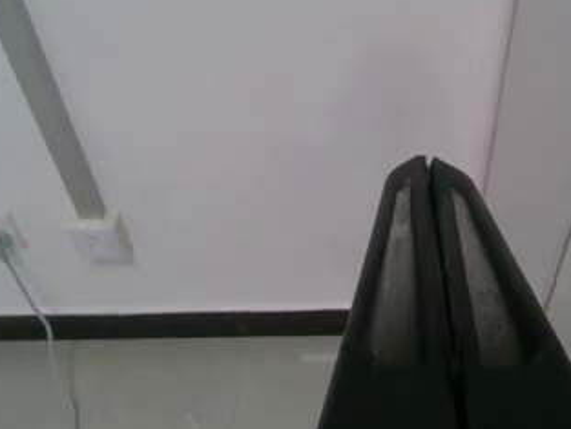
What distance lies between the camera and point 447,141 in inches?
33.14

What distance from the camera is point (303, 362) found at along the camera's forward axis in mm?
1136

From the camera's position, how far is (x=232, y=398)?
1.106 m

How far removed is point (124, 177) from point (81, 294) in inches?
12.32

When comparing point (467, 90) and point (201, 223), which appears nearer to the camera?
point (467, 90)

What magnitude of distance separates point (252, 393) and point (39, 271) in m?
0.426

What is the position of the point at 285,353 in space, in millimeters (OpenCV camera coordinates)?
(3, 262, 1152)

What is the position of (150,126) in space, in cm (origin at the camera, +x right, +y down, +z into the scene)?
(-18.4, -12.3, 86.9)

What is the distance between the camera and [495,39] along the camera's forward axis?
0.725 metres

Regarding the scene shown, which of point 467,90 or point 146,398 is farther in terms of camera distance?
point 146,398

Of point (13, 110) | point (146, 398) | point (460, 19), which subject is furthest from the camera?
point (146, 398)

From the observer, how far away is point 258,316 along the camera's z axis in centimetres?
114.4

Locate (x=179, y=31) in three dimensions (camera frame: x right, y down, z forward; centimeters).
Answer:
(-12.8, -22.6, 76.5)

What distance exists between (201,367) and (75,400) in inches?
8.80

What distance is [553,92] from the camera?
1.852 feet

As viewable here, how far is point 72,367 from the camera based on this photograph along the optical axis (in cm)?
118.9

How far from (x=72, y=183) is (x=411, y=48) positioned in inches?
20.79

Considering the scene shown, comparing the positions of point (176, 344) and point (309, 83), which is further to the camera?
point (176, 344)

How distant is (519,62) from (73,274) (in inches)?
32.25

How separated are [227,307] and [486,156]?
55.8cm

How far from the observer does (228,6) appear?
0.735 meters

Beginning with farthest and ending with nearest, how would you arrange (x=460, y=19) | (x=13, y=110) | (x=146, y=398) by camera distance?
(x=146, y=398)
(x=13, y=110)
(x=460, y=19)

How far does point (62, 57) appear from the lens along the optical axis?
80.5cm
